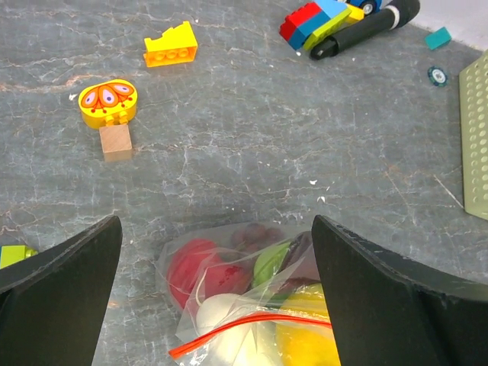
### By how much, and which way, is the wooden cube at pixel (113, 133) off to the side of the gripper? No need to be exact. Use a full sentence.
Laterally, the wooden cube at pixel (113, 133) lies away from the gripper tips by 11 cm left.

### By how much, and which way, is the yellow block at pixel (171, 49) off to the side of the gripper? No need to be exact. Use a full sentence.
Laterally, the yellow block at pixel (171, 49) lies away from the gripper tips by 6 cm left.

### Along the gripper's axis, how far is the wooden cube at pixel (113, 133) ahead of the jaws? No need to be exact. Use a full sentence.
The fingertips would draw level with the wooden cube at pixel (113, 133) after a forward move of 19 cm.

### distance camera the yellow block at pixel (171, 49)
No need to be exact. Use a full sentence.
As far as I can tell, the yellow block at pixel (171, 49) is 41 cm from the camera.

